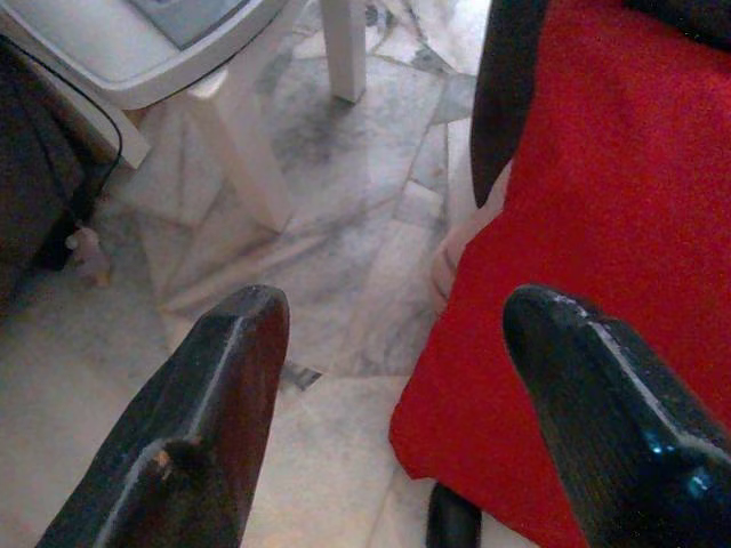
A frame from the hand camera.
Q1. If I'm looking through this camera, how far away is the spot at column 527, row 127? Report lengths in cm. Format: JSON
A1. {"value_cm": 35}

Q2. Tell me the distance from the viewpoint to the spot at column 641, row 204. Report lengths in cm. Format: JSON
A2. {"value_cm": 29}

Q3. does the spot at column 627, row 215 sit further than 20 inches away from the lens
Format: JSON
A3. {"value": false}

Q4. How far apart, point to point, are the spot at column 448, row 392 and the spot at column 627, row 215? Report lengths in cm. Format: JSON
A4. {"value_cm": 28}

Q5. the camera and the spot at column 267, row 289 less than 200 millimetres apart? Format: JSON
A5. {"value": true}

